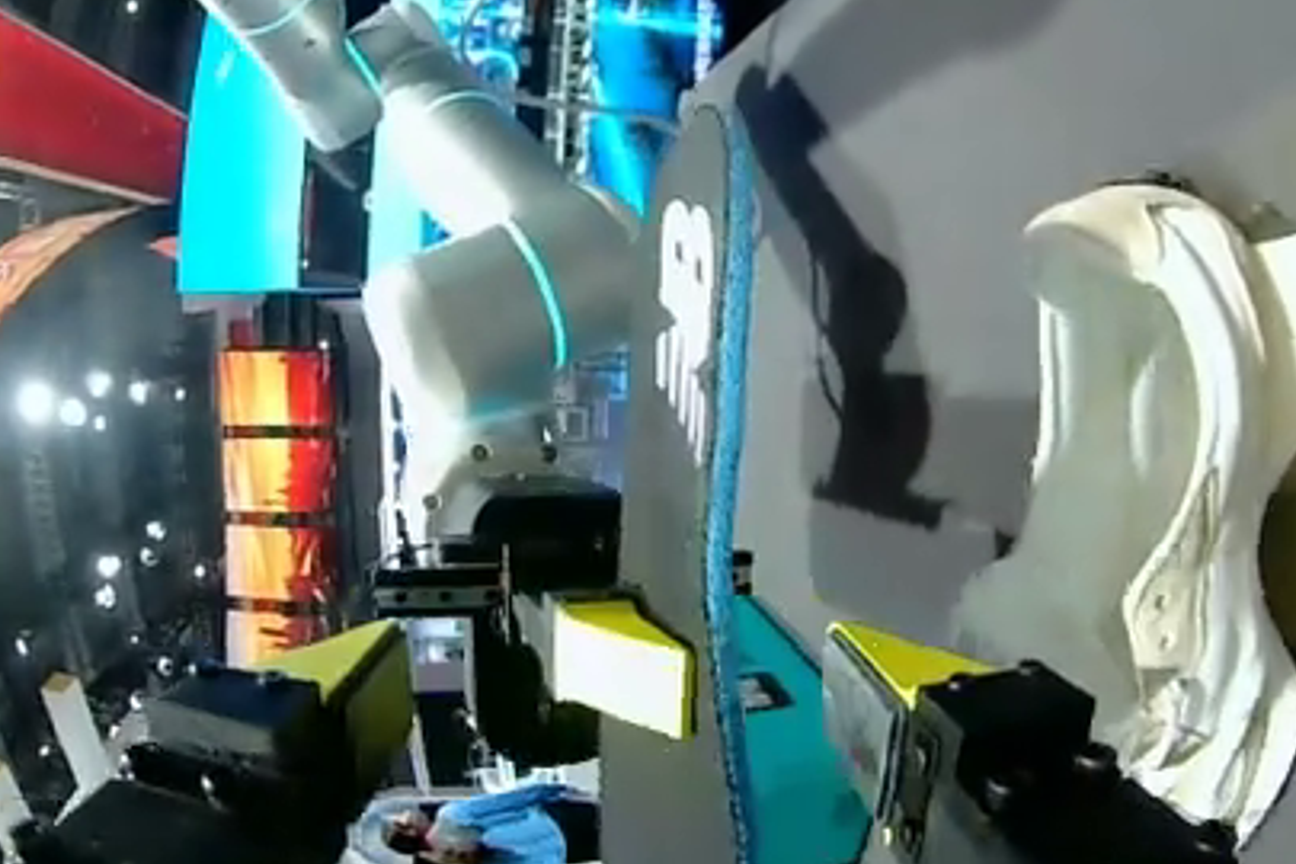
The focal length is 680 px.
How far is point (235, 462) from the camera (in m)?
5.55
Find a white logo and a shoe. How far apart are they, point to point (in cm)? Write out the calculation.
White logo: at (686, 228), depth ≈ 14.5 cm
Shoe: at (1121, 468), depth ≈ 20.3 cm
Gap in the image plane ≈ 17.7 cm
Depth gap = 20.3 − 14.5 = 5.8 cm
Total distance = √(gap in the image plane² + depth gap²) = √(17.7² + 5.8²) = 18.6 cm
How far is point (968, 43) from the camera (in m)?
0.34
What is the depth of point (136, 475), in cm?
485.1
